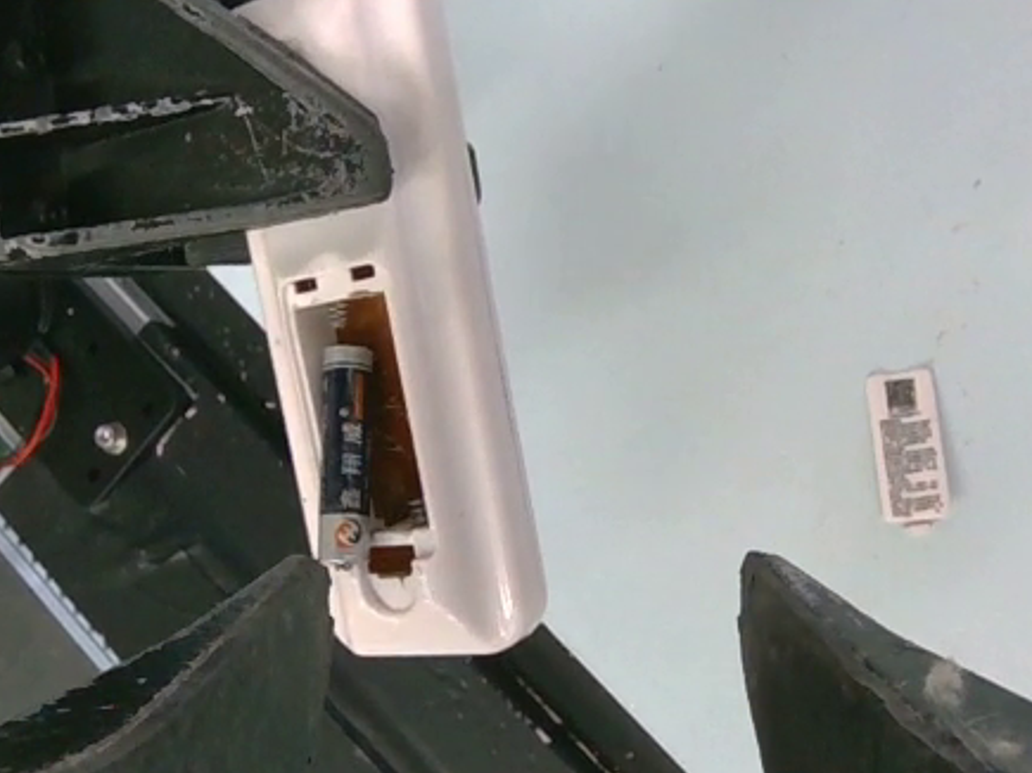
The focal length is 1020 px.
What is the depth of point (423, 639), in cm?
20.2
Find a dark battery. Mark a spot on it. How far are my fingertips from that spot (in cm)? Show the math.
Where the fingertips would meet: pixel (533, 579), depth ≈ 14.9 cm
Dark battery: pixel (349, 361), depth ≈ 19.7 cm
Forward = object depth - fingertip depth = 19.7 - 14.9 = 4.8 cm
Right of the fingertips ≈ -3.5 cm
Down from the fingertips ≈ -3.6 cm
Distance = √(forward² + right² + down²) = √(4.8² + (-3.5)² + (-3.6)²) = 6.9 cm
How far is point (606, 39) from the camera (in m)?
0.412
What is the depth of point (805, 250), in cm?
39.1
